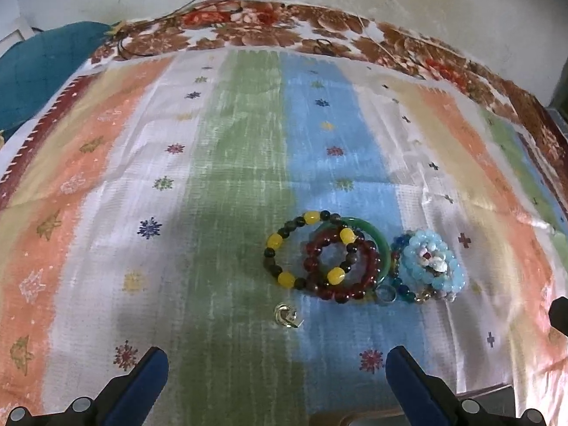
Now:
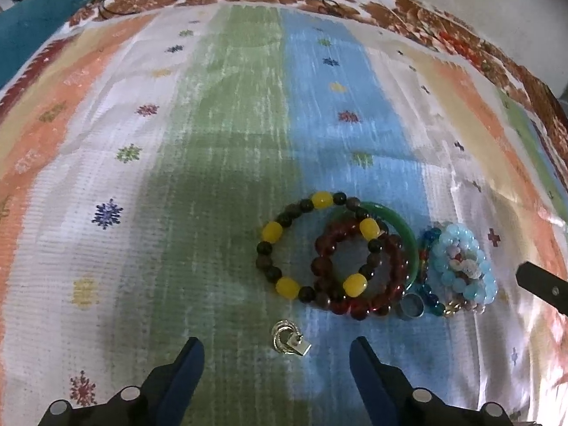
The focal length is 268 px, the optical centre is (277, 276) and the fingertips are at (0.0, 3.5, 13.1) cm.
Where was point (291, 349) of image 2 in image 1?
[289, 323]
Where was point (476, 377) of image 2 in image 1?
[452, 355]
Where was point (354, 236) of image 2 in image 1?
[336, 242]
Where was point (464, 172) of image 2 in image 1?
[436, 188]
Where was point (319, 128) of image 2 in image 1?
[311, 162]
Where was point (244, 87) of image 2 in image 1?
[251, 130]
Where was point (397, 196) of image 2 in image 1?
[374, 212]
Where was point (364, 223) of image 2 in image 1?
[343, 232]
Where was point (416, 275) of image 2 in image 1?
[388, 270]
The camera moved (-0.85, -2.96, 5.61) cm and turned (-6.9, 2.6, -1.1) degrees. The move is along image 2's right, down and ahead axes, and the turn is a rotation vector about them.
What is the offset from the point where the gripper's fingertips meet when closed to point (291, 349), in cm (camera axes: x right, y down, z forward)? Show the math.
In image 1: (289, 323)
Lens distortion: small
Without the rotation = (289, 323) rotated by (6.9, -2.6, 1.1) degrees = (276, 290)
Disparity in y = 290 − 349 = -59 px
Pixels from centre = 290 − 276 = 14 px
Depth = (focal length × move down − pixels from centre × move ahead) ÷ disparity = (268 × (-2.96) − 14 × 5.61) ÷ (-59) = (-793.28 − 78.54) ÷ (-59) = -871.82 ÷ (-59) = 14.8 cm
Right of the camera ≈ 0.8 cm
Down from the camera ≈ 4.2 cm
Offset = (right, down, depth) − fingertips = (0.8, 4.2, 14.8) − (0.0, 3.5, 13.1) = (0.8, 0.7, 1.7) cm
Between the fingers? maybe
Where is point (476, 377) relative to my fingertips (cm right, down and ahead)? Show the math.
In image 1: (452, 355)
Lens distortion: too large to triangulate
Estimated depth ≈ 15.7 cm
Right of the camera ≈ 15.8 cm
Down from the camera ≈ 8.0 cm
Offset = (right, down, depth) − fingertips = (15.8, 8.0, 15.7) − (0.0, 3.5, 13.1) = (15.8, 4.5, 2.6) cm
Between the fingers? no
